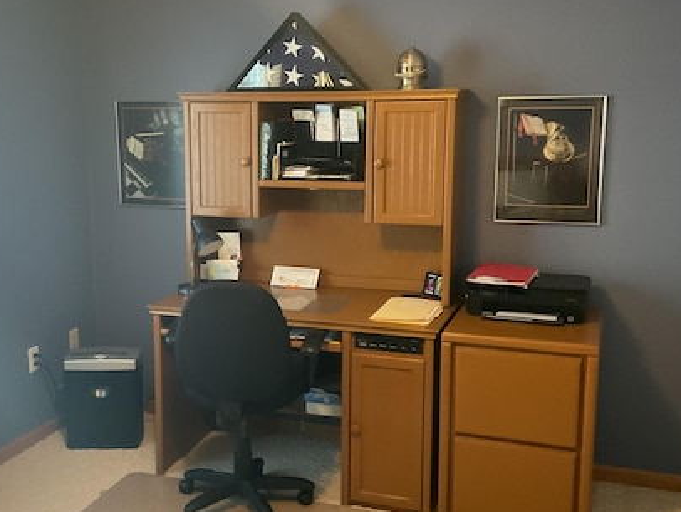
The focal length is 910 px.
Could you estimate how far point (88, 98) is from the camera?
432 cm

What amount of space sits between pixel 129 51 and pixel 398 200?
1549mm

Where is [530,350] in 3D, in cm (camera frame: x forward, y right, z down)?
(321, 66, 33)

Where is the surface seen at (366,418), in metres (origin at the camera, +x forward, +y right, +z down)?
(3.50, 0.10, 0.63)

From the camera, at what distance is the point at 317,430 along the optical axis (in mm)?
4236

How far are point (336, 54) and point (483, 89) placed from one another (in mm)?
632

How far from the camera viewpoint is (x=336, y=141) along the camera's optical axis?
3.85 m

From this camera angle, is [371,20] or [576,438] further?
[371,20]

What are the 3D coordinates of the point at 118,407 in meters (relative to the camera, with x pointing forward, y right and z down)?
(4.04, -1.01, 0.68)

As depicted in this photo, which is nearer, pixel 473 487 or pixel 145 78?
pixel 473 487

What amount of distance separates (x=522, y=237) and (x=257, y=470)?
1444 millimetres

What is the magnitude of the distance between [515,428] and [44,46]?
2.62 metres

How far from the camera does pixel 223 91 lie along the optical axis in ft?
13.2

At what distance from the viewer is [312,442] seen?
4.17 metres

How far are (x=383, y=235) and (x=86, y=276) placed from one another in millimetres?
1537

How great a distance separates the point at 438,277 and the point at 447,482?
85 cm

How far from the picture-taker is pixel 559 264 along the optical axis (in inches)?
149

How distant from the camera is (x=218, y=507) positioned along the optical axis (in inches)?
137

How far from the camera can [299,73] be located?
3850 millimetres

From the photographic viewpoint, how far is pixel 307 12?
3922mm
